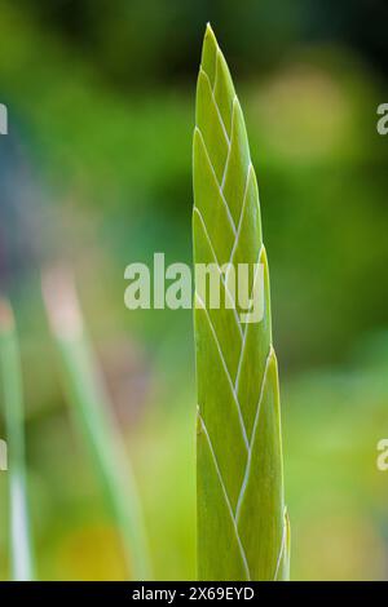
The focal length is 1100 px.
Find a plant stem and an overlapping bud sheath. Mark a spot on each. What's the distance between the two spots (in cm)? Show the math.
Plant stem: at (96, 417), depth ≈ 35.8 cm
Overlapping bud sheath: at (232, 351), depth ≈ 22.0 cm
Gap across the image ≈ 4.8 cm
Depth gap = 35.8 - 22.0 = 13.8 cm
Distance = √(gap across the image² + depth gap²) = √(4.8² + 13.8²) = 14.6 cm
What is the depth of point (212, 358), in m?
0.222
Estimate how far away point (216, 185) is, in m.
0.217
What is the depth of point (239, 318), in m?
0.220
